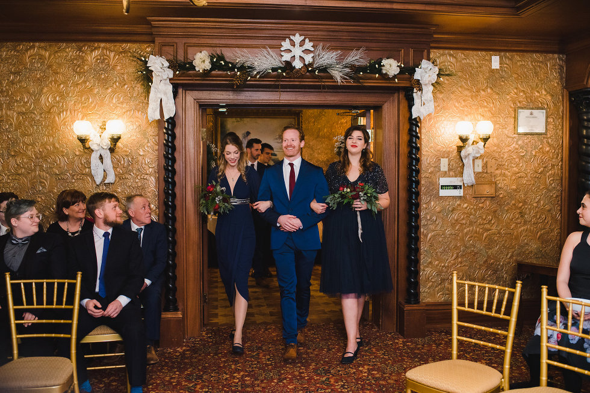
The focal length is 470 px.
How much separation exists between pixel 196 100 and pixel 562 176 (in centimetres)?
384

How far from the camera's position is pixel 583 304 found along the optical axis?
218 cm

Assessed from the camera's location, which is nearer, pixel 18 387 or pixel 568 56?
pixel 18 387

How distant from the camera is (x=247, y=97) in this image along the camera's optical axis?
4.37 m

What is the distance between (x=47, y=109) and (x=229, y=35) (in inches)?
73.8

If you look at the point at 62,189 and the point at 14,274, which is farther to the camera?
the point at 62,189

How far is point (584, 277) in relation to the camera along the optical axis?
298 centimetres

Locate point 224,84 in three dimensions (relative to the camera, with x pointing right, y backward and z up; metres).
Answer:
(-0.65, -4.26, 1.03)

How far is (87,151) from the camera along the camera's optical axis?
14.6 feet

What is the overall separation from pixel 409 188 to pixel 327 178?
89cm

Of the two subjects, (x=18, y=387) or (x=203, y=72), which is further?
(x=203, y=72)

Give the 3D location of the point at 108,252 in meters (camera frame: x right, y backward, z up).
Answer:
(-1.31, -3.26, -0.39)

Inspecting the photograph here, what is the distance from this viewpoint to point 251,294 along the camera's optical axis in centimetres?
610

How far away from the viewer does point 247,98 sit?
14.3 ft

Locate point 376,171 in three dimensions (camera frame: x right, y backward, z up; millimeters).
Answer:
(683, -3902, 209)

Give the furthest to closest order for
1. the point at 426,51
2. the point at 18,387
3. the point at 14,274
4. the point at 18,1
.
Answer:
1. the point at 426,51
2. the point at 18,1
3. the point at 14,274
4. the point at 18,387

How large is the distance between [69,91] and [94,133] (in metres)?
0.49

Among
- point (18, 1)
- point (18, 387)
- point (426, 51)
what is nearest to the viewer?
point (18, 387)

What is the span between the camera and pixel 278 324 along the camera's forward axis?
15.8 ft

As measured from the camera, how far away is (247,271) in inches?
158

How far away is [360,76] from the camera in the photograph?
428 cm

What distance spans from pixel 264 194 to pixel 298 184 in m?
0.32

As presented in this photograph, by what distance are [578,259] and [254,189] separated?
2563 mm
